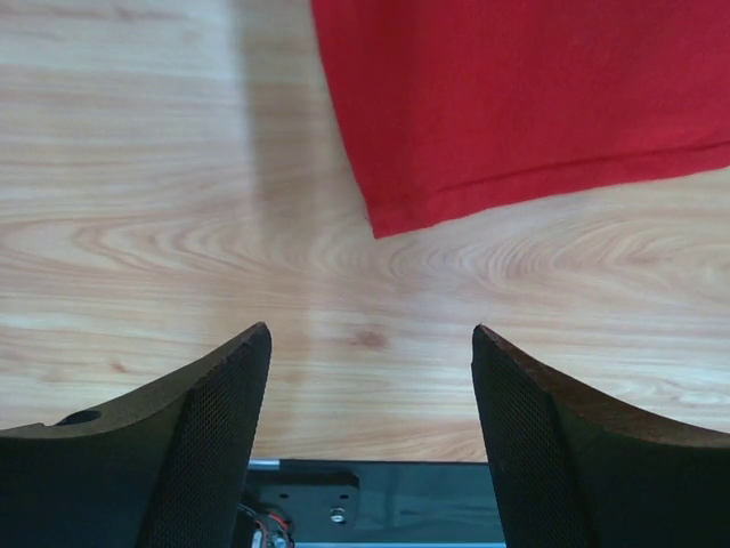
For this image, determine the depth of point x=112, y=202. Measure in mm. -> 169 millimeters.
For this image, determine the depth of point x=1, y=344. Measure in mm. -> 216 millimeters.
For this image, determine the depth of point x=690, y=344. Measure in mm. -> 229 millimeters.
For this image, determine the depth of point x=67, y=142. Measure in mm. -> 154 millimeters.
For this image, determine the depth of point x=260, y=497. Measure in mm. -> 305 millimeters.
